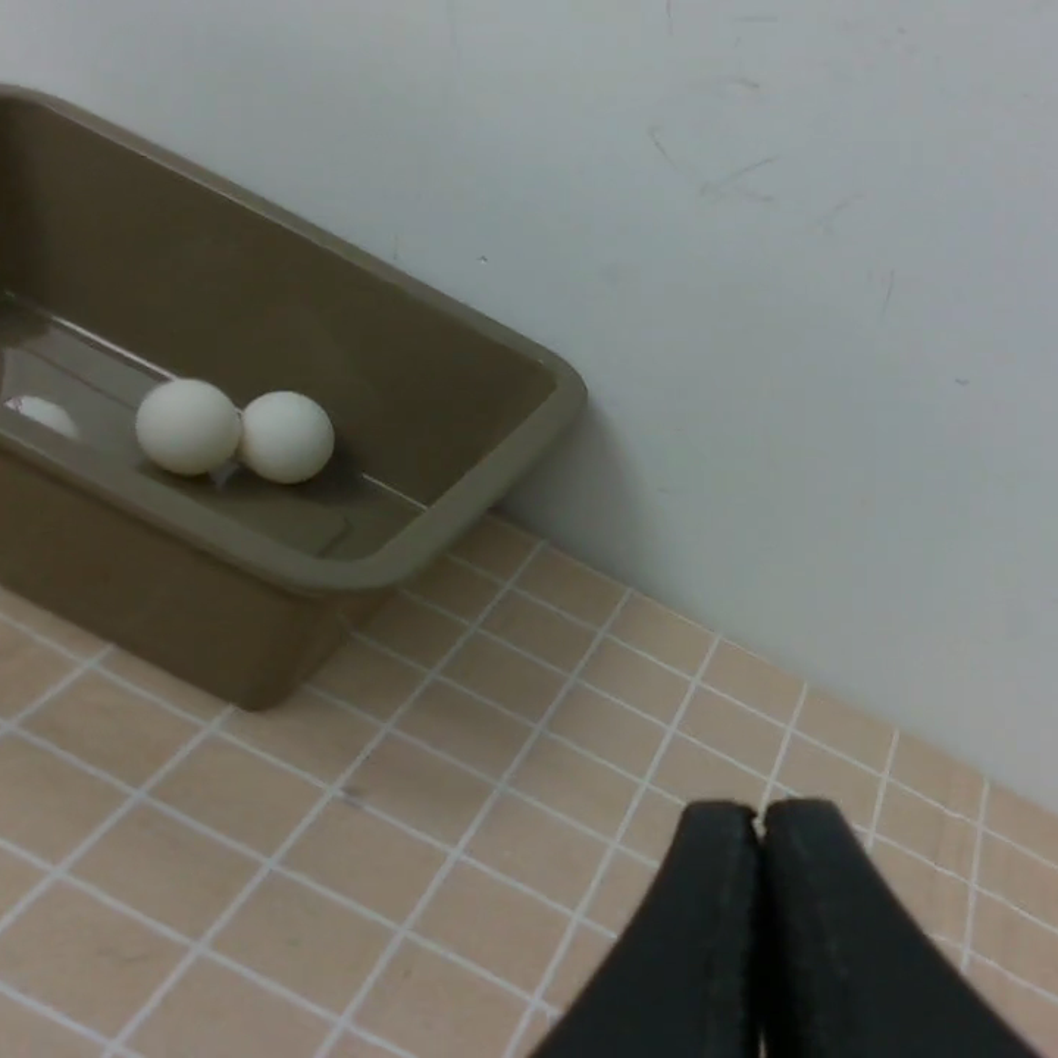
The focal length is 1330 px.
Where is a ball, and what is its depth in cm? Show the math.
Position in the image: (188, 423)
Endpoints: (188, 379), (188, 475)
Apparent span = 475 − 379 = 96 px
True span ≈ 4.0 cm
Distance from the camera = focal length × true span ÷ apparent span = 1330 × 4.0 ÷ 96 = 55.4 cm
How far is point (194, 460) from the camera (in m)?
0.56
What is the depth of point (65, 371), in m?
0.60
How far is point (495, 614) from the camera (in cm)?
58.6
